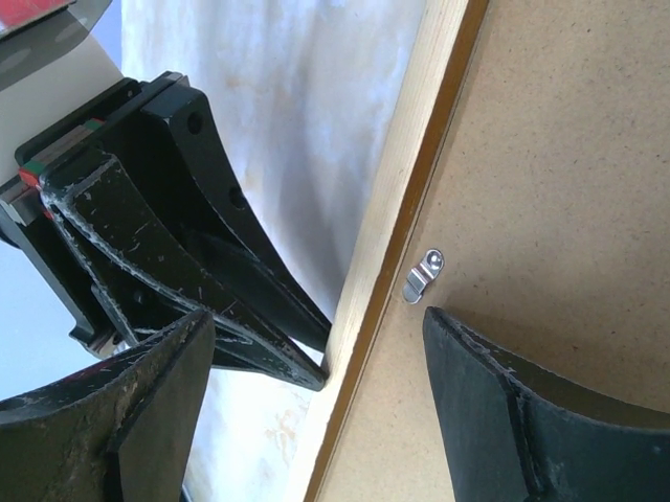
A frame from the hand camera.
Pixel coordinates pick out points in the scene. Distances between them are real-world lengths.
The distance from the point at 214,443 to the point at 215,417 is 1.1 inches.
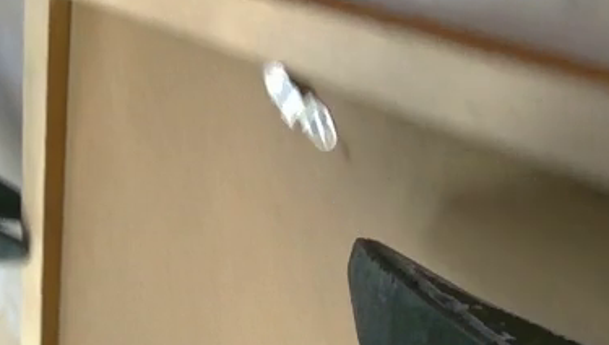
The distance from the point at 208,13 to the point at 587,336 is 4.4 inches.
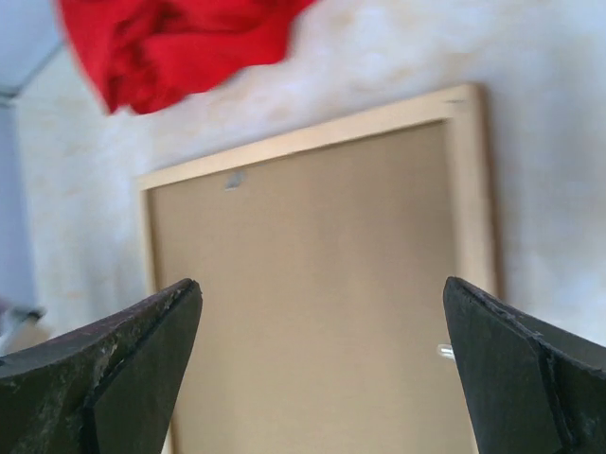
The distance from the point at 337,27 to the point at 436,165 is 4.6 inches.
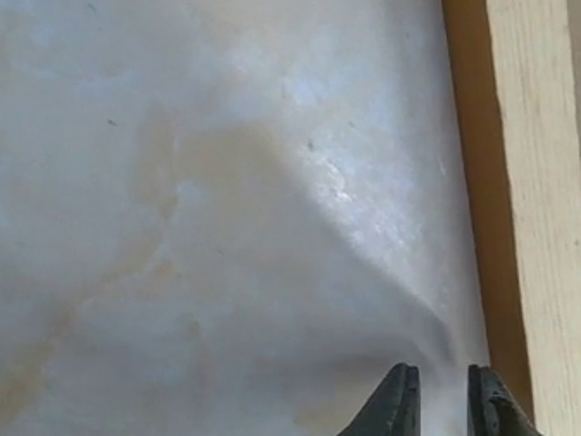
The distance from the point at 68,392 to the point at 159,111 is 2.1 inches.
